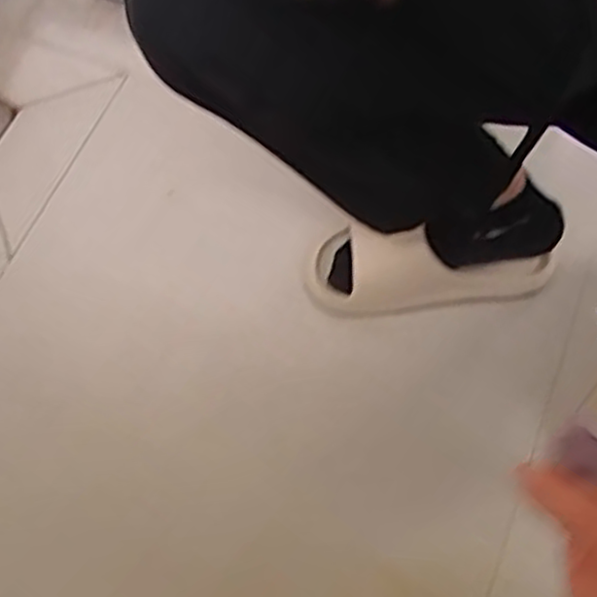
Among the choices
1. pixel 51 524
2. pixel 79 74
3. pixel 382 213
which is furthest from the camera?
pixel 79 74

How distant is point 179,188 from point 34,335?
24.8 cm

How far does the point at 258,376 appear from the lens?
820mm

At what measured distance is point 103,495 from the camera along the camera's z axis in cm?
77.0

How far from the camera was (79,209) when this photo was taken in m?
0.864

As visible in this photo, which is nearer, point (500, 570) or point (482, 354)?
point (500, 570)

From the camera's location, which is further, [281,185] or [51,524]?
[281,185]

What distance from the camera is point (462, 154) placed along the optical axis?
25.31 inches

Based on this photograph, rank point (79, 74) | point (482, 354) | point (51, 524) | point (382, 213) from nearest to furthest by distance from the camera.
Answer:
point (382, 213) → point (51, 524) → point (482, 354) → point (79, 74)

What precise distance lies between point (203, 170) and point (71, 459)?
377 mm

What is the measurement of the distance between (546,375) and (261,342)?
0.323 m

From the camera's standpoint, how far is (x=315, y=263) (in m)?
0.835

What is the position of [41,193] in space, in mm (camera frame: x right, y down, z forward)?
(-314, -127, 870)

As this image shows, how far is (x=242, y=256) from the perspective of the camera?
0.830 meters

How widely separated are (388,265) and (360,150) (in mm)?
198

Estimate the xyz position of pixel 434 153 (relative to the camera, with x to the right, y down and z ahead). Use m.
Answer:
(0.115, -0.122, 0.638)

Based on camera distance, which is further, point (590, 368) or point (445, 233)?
point (590, 368)

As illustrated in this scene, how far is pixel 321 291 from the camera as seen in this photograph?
82.1 cm

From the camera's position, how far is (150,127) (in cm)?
90.8

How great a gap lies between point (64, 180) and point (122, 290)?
17.2cm

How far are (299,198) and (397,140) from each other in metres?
0.238

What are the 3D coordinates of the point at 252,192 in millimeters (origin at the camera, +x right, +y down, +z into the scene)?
(-56, -124, 860)

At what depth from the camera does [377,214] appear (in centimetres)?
65.9
